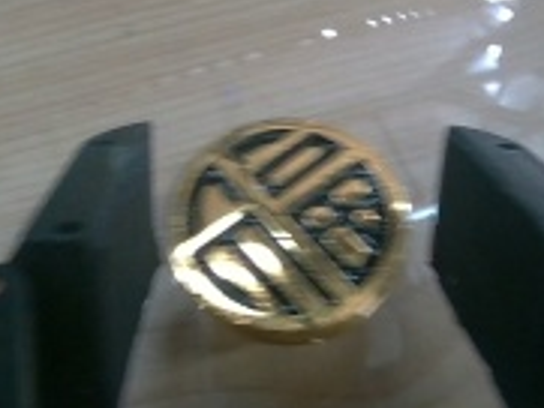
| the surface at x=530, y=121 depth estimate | 138 mm |
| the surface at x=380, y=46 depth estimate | 148 mm |
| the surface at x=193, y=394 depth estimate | 112 mm |
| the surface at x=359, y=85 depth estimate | 143 mm |
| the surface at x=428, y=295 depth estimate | 120 mm |
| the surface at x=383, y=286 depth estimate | 90 mm |
